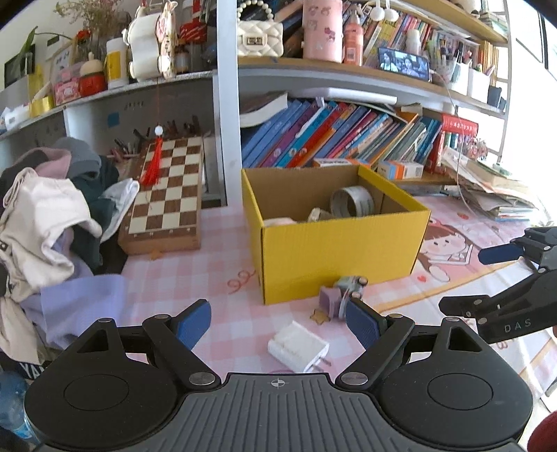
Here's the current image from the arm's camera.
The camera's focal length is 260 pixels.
Query: Is the camera closer to pixel x=316, y=425 than to the white charger plug @ x=298, y=348?
Result: Yes.
Query: I need to know: is the yellow cardboard box @ x=334, y=243 over 20 centimeters from the camera?
Result: Yes.
Query: How far does pixel x=480, y=208 lie from the point of view of this shot?
Result: 57.7 centimeters.
Query: nearer the camera? the chessboard case @ x=167, y=198 or pixel x=393, y=233
Result: Pixel x=393, y=233.
Query: From where this photo was taken, how far away is pixel x=146, y=69?
Result: 34.2 centimeters.
Query: Is pixel x=97, y=335 out past 18 centimeters from the camera?
Result: No.
Query: What's the as-the-crow-flies distance from the chessboard case @ x=167, y=198 to the white charger plug @ x=298, y=348?
Result: 34.3 centimeters.
Query: the camera and pixel x=276, y=186 more than 31 centimeters apart?
Result: Yes.
